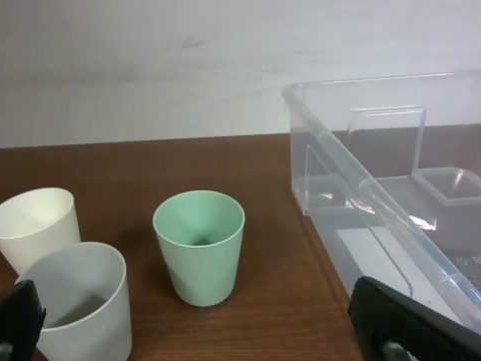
how far in front of the tool tip is the green cup near [199, 217], along the approach
[1] 0.137 metres
[2] 0.196 metres
-> 2
